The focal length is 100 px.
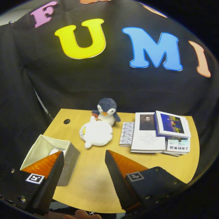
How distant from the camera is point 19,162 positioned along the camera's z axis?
0.611m

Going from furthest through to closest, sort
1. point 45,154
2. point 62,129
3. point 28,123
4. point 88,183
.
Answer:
point 28,123 > point 62,129 > point 45,154 > point 88,183

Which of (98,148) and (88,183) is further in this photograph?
(98,148)

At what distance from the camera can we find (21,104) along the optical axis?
0.702 m

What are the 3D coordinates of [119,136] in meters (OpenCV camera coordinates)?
(0.067, 0.190, 0.598)

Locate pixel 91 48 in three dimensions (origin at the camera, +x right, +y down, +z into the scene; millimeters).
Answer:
(-82, -438, 503)

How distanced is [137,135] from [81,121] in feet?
1.451

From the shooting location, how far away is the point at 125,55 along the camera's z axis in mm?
504

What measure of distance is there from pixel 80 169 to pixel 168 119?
1.859 ft

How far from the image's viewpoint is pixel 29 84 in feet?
2.494

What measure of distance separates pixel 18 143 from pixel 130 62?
1.289 meters

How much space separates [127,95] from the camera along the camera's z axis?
2.314 feet

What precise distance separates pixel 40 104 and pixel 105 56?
92.6cm

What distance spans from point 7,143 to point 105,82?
111.8cm

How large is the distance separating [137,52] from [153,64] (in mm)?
121

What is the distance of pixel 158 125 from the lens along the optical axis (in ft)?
1.503

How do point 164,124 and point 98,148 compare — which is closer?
point 164,124

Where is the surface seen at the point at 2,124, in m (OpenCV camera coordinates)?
(-0.942, 0.155, 0.498)

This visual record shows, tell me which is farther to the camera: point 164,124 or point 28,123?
point 28,123

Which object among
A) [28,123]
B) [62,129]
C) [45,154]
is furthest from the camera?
[28,123]

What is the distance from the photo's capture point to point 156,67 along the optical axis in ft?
1.658

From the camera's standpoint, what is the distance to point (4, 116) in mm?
516

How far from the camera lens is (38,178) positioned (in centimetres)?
5.0
